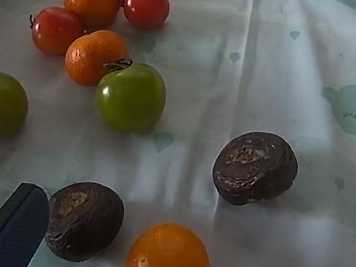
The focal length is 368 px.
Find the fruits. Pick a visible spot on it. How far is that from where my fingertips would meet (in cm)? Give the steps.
Where the fingertips would meet: at (205, 181), depth ≈ 12.9 cm
Fruits: at (105, 46), depth ≈ 20.1 cm
Ahead = object depth − fingertip depth = 20.1 − 12.9 = 7.2 cm
Right of the fingertips ≈ -5.6 cm
Down from the fingertips ≈ -5.5 cm
Total distance = √(ahead² + right² + down²) = √(7.2² + (-5.6)² + (-5.5)²) = 10.7 cm
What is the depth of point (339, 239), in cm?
16.4
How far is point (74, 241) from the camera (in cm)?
13.6
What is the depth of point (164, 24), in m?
0.259
